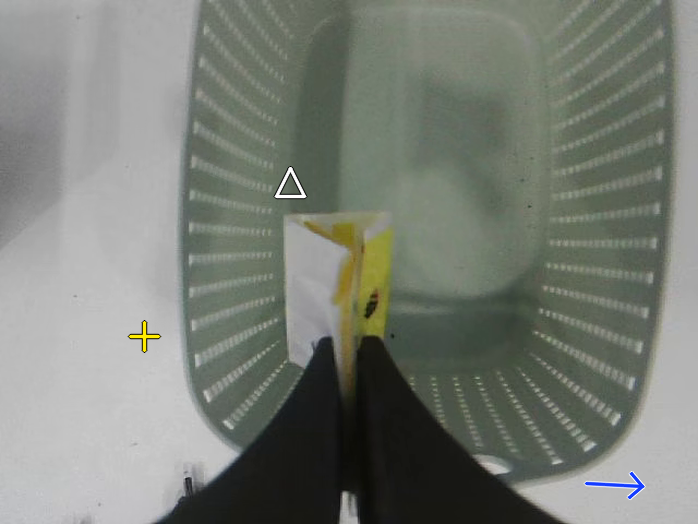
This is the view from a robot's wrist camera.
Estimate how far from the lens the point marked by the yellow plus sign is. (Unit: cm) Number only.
27.1
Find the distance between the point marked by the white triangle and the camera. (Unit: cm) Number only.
26.5
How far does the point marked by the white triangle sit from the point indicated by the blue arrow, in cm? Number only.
21.9
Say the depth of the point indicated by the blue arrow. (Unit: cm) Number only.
25.1
